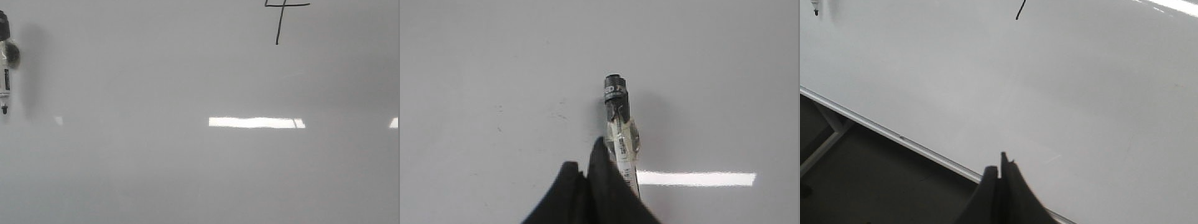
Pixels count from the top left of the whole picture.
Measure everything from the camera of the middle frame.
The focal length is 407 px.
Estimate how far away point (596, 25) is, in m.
0.40
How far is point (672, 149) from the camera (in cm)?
36.8
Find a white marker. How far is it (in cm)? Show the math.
Pixel: (621, 128)
Endpoints: (606, 135), (638, 135)
Apparent size = 638 − 606 = 32 px
Real size ≈ 2.8 cm
Distance from the camera = focal length × real size / apparent size = 407 × 2.8 / 32 = 35.6 cm
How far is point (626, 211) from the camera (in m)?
0.09
